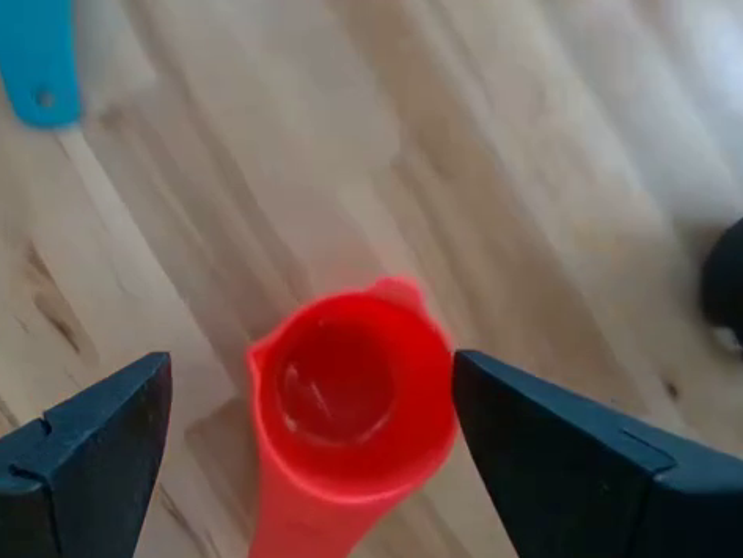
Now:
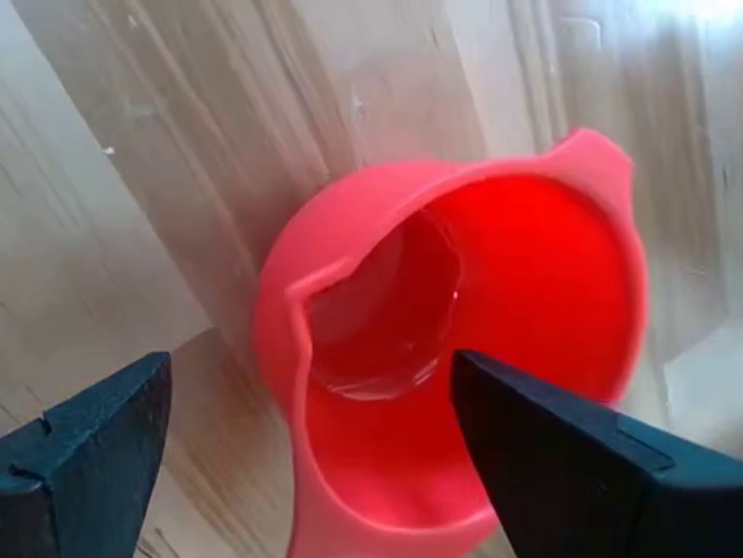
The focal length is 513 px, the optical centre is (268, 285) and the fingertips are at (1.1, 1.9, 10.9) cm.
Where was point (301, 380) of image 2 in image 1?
[256, 404]
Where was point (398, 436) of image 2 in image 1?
[349, 466]
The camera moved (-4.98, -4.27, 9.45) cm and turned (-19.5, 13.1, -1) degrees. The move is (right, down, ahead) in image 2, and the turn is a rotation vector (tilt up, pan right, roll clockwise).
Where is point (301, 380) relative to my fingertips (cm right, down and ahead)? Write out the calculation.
Same point in image 1: (256, 404)
Lens distortion: small
Corrected for the turn = (256, 404) rotated by (19.5, -13.1, 1) degrees = (136, 226)
Parallax in x = 136 − 301 = -165 px
Pixels from centre = 136 − 268 = -132 px
Depth = (focal length × move right − pixels from centre × move ahead) / parallax = (513 × (-4.98) − (-132) × 9.45) / (-165) = (-2554.74 − (-1247.4)) / (-165) = -1307.34 / (-165) = 7.9 cm
Right of the camera = (x − centre x) × depth / focal length = (301 − 268) × 7.9 / 513 = 0.5 cm
Down from the camera = (y − centre y) × depth / focal length = (380 − 285) × 7.9 / 513 = 1.5 cm
Offset = (right, down, depth) − fingertips = (0.5, 1.5, 7.9) − (1.1, 1.9, 10.9) = (-0.6, -0.4, -3.0) cm
Would closing now pinch that exact spot? maybe
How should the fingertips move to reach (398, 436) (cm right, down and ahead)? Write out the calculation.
Same point in image 1: (349, 466)
Lens distortion: small
Corrected for the turn = (349, 466) rotated by (19.5, -13.1, 1) degrees = (227, 283)
Parallax in x = 227 − 398 = -171 px
Pixels from centre = 227 − 268 = -41 px
Depth = (focal length × move right − pixels from centre × move ahead) / parallax = (513 × (-4.98) − (-41) × 9.45) / (-171) = (-2554.74 − (-387.45)) / (-171) = -2167.29 / (-171) = 12.7 cm
Right of the camera = (x − centre x) × depth / focal length = (398 − 268) × 12.7 / 513 = 3.2 cm
Down from the camera = (y − centre y) × depth / focal length = (436 − 285) × 12.7 / 513 = 3.7 cm
Offset = (right, down, depth) − fingertips = (3.2, 3.7, 12.7) − (1.1, 1.9, 10.9) = (2.1, 1.8, 1.8) cm
Would closing now pinch that exact spot? no
